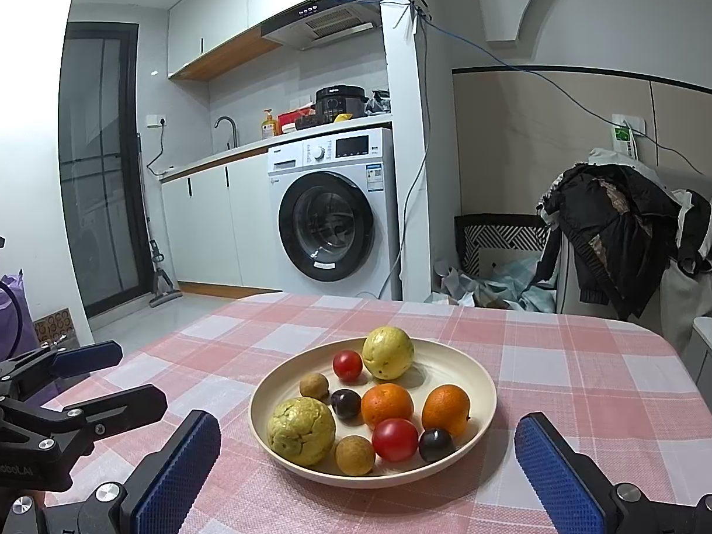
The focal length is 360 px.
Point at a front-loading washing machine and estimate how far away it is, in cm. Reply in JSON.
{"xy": [330, 213], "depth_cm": 161.6}
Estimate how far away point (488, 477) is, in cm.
21.1
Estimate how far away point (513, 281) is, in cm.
154.0
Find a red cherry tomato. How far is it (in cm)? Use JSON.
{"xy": [395, 438], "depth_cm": 22.2}
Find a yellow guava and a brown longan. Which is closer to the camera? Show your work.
Yellow guava: pixel (388, 353), depth ≈ 31.0 cm
Brown longan: pixel (354, 455), depth ≈ 21.2 cm
Depths: 21.2 < 31.0
Answer: brown longan
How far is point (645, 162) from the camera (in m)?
1.183
